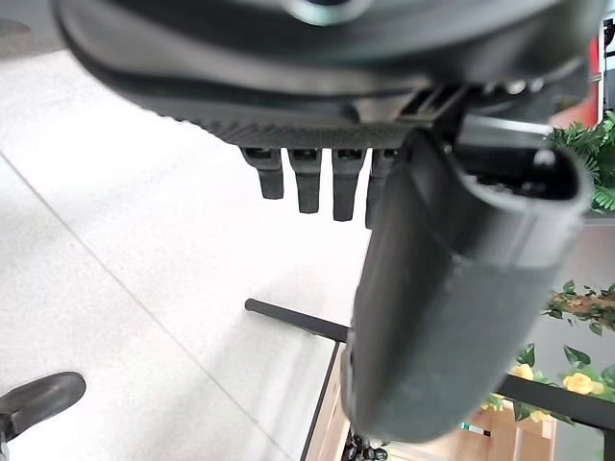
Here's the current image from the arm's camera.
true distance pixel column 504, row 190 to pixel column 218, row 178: 685 mm
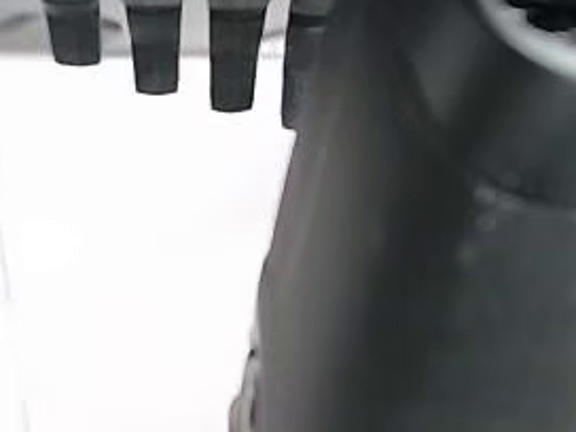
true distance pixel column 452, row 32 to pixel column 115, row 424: 755 mm
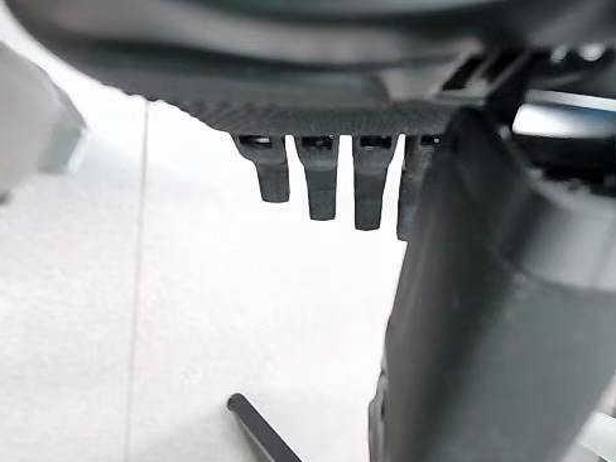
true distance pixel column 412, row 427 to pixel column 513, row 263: 37 mm
